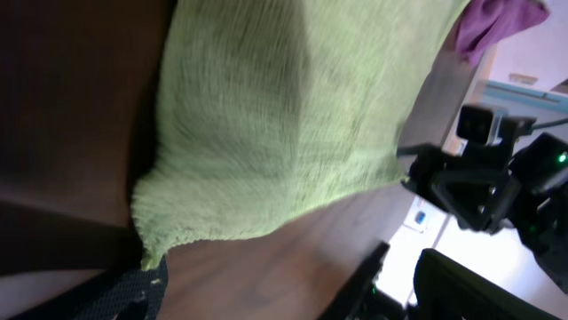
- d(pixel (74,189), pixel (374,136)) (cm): 21.4
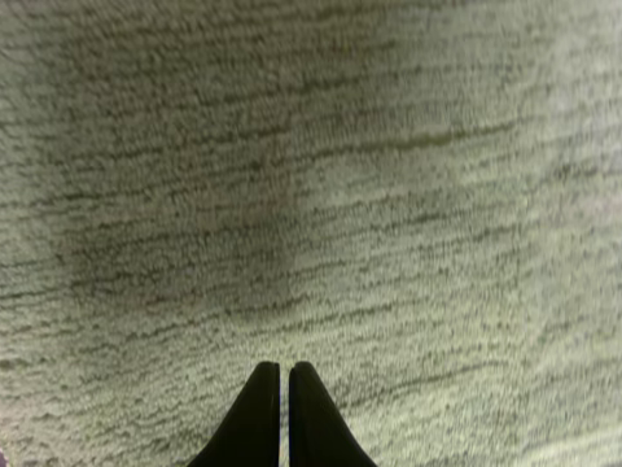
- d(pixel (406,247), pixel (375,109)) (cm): 3.9
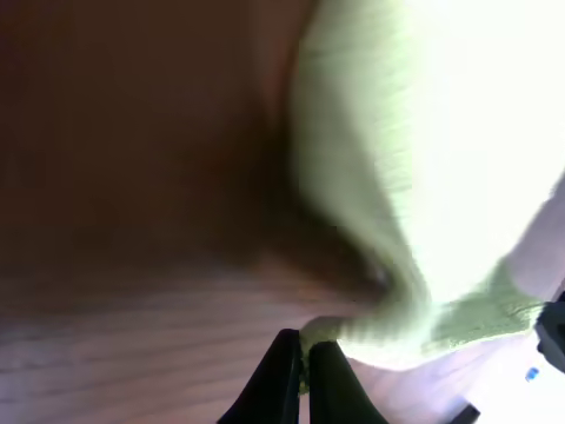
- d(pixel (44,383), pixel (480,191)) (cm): 20.4
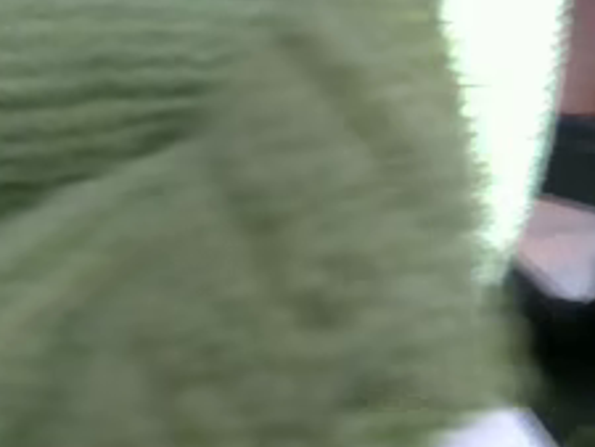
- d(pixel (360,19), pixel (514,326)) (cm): 9.3
